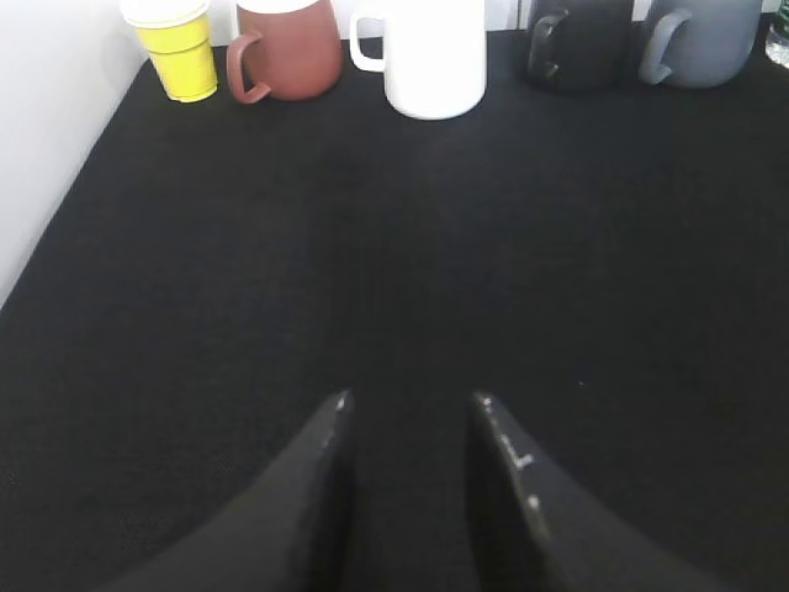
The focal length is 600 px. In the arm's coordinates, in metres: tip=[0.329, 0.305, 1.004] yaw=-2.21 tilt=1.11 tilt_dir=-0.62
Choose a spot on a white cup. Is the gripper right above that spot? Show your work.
White cup: pixel (432, 54)
Going straight down, the gripper lands: below the picture
Gap right in the picture ≈ 0.020 m
Gap up in the picture ≈ 0.402 m
Picture right, in the arm's axes = (cos(yaw), sin(yaw)) = (cos(-2.21), sin(-2.21)) = (-0.597, -0.803)
Picture up, in the arm's axes = (-sin(yaw), cos(yaw)) = (0.803, -0.597)
Move = gap right × picture right + gap up × picture up = 0.020 × (-0.597, -0.803) + 0.402 × (0.803, -0.597) = (0.311, -0.256) m
Target = tip + move = (0.329, 0.305) + (0.311, -0.256) = (0.640, 0.049) m
Distance to move = √(0.311² + (-0.256)²) = 0.403 m
Lined up (within 0.02 m)? 0.403 ≥ 0.02, so no
